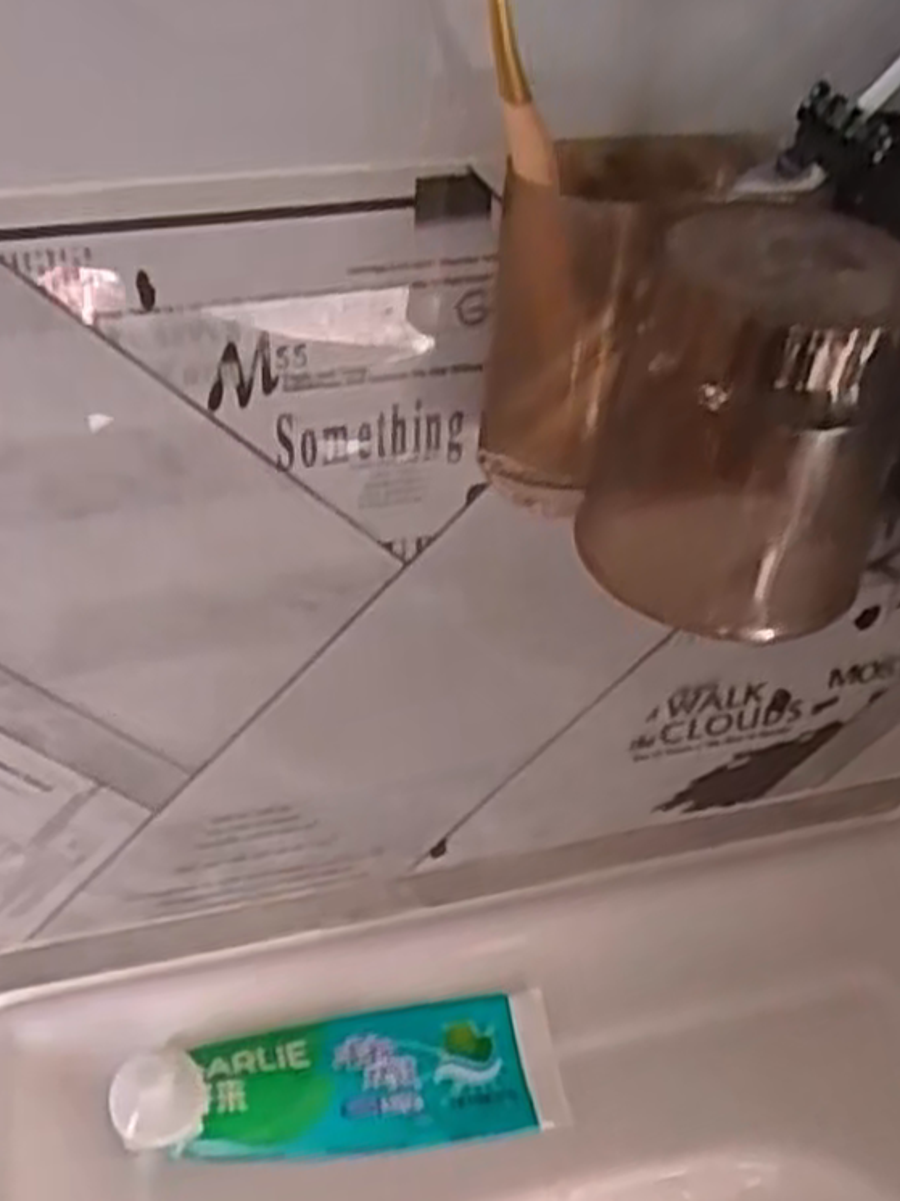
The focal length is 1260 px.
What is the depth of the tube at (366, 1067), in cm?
49.8
